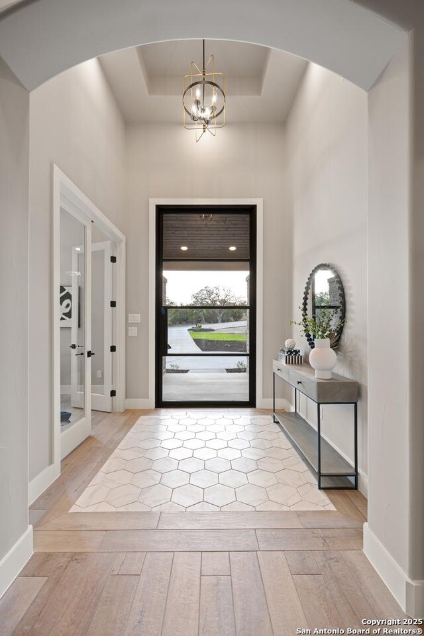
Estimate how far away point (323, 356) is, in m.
2.506
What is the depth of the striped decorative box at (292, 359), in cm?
339.5
